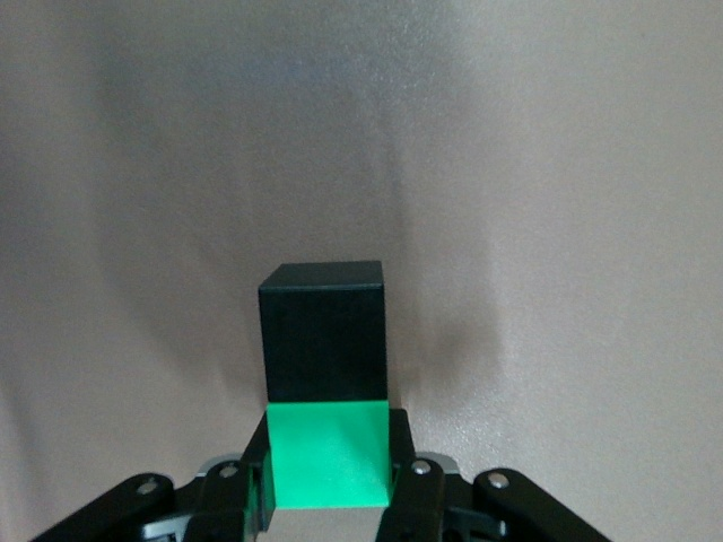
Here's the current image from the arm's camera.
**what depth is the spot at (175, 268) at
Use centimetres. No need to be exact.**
16 cm

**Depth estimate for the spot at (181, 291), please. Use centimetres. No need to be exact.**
17 cm

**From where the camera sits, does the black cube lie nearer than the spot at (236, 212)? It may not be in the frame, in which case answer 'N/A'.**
yes

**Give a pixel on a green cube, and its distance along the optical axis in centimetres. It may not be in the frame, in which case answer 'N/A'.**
(328, 454), 12 cm

